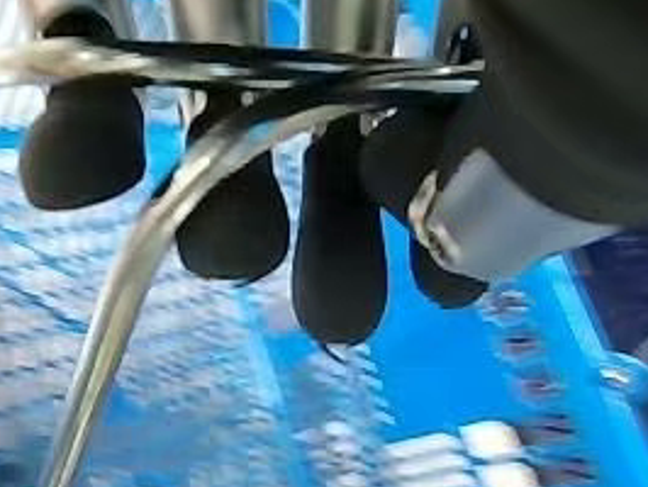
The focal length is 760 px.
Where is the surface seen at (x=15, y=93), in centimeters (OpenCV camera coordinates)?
(-16.5, -8.0, 39.4)

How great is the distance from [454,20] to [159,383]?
36.5 centimetres

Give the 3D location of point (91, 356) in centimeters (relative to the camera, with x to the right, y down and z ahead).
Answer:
(-4.3, 2.1, 13.5)

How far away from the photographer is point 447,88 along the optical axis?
0.118 m

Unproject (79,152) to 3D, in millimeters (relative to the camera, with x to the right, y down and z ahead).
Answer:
(-38, -14, 116)

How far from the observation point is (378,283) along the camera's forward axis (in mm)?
140

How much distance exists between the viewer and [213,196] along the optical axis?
12.5 centimetres

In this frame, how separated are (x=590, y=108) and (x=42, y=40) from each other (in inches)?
3.44

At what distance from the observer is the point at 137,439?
429 mm

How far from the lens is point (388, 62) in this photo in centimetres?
12.3

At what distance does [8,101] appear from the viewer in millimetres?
396

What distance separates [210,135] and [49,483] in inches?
3.99

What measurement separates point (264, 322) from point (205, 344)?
4.6 cm

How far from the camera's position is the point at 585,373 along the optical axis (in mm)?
378

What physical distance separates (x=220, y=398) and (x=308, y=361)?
68mm

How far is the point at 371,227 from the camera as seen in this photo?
13.9 centimetres

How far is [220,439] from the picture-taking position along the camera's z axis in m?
0.459
